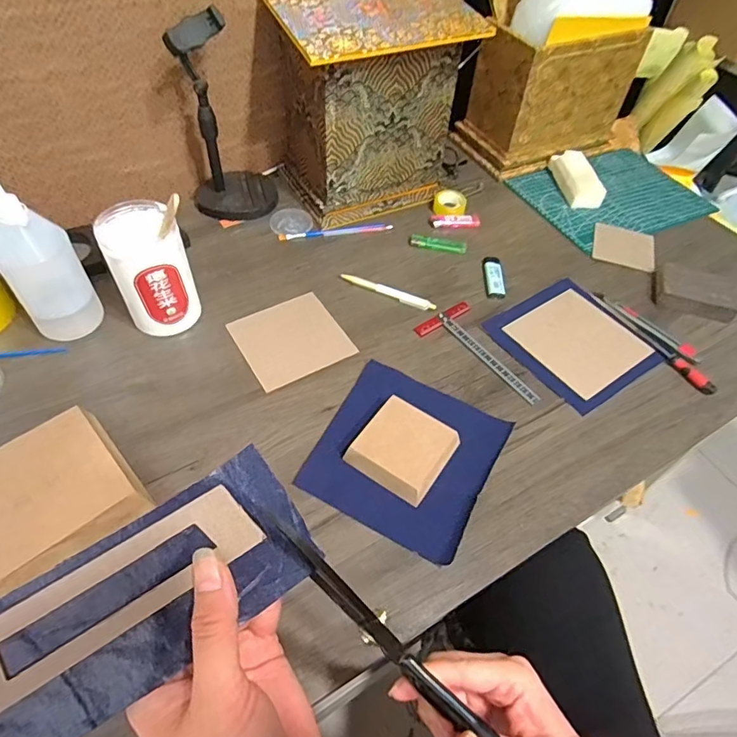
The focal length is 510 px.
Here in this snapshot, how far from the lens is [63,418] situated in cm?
49.9

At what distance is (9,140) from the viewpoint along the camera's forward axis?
66.9cm

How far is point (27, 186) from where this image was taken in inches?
28.01

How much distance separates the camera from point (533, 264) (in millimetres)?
747

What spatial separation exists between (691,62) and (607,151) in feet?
1.011

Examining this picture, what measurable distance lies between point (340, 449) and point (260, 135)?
0.565 meters

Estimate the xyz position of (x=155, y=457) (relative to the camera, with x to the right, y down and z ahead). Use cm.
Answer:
(-22.1, 9.2, 52.5)

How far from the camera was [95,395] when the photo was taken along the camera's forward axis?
57.5 centimetres

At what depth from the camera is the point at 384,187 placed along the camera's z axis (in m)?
0.788

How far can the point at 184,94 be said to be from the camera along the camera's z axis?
724 mm

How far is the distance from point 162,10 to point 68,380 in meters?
0.480

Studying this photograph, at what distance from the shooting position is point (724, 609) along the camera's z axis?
1.142 m

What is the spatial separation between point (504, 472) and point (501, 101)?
2.088 ft

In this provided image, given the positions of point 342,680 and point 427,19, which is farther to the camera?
point 427,19

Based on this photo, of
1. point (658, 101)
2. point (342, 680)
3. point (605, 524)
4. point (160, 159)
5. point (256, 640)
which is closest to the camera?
point (256, 640)

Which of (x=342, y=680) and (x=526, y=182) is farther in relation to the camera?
(x=526, y=182)

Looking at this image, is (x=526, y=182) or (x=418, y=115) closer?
(x=418, y=115)

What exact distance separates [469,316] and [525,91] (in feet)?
1.291

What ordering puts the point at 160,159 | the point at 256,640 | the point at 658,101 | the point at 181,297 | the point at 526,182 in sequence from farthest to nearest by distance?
the point at 658,101 > the point at 526,182 > the point at 160,159 > the point at 181,297 > the point at 256,640

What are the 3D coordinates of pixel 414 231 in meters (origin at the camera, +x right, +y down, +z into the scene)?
(0.070, -0.209, 0.775)

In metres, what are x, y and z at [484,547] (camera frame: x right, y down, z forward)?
(0.111, 0.170, 0.482)

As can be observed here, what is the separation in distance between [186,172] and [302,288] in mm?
304

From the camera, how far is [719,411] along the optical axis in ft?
1.960
